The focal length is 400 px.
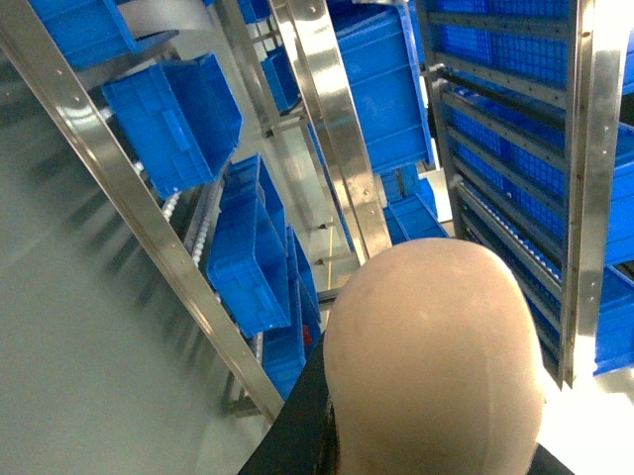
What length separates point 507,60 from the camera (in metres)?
1.136

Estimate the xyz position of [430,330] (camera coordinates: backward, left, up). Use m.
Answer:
(-0.063, -0.017, -0.013)

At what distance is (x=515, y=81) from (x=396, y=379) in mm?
1275

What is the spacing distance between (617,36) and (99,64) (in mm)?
1080

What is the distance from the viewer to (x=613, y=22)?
0.731 m

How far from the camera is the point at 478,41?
127.5 centimetres

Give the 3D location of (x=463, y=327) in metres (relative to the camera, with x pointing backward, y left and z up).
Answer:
(-0.063, -0.022, -0.013)

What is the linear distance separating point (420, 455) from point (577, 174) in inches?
38.98

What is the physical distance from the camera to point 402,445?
6.4 cm

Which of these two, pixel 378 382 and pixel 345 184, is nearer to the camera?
pixel 378 382

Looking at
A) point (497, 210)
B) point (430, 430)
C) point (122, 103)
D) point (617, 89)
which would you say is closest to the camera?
point (430, 430)

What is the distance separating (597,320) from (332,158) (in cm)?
97.6

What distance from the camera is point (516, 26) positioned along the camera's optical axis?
1051 mm

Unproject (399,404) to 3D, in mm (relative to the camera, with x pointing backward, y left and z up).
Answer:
(-63, -12, -25)

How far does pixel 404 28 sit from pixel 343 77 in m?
0.186

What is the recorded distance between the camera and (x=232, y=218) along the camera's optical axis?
1442mm

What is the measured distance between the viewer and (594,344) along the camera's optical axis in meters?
1.274

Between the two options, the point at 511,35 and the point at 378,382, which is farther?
the point at 511,35

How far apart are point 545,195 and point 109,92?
1202mm

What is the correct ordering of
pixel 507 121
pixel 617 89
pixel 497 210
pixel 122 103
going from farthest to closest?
1. pixel 497 210
2. pixel 507 121
3. pixel 122 103
4. pixel 617 89

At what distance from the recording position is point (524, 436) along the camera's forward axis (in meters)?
0.063

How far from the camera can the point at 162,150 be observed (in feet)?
3.307

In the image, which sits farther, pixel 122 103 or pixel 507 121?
pixel 507 121
